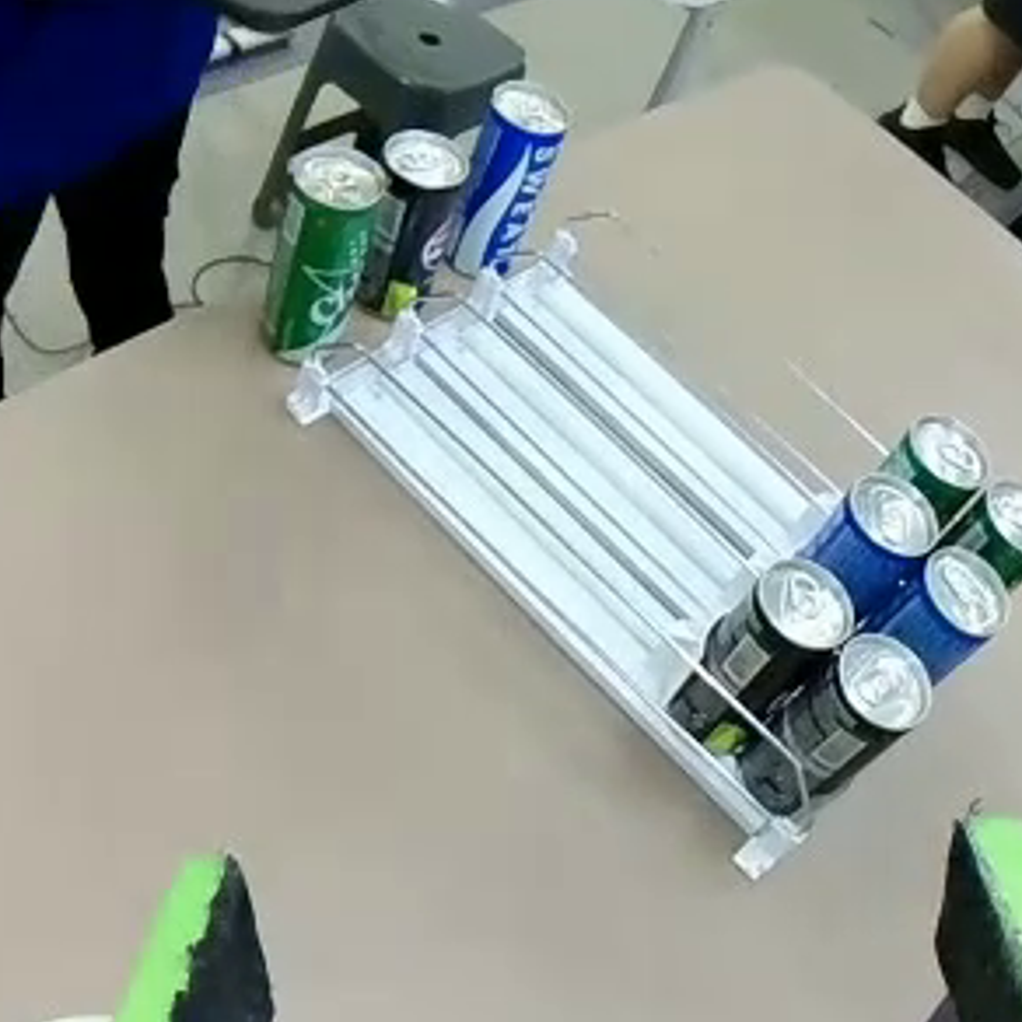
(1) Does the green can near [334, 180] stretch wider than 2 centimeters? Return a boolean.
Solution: True
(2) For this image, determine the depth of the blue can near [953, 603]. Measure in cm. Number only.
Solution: 61.0
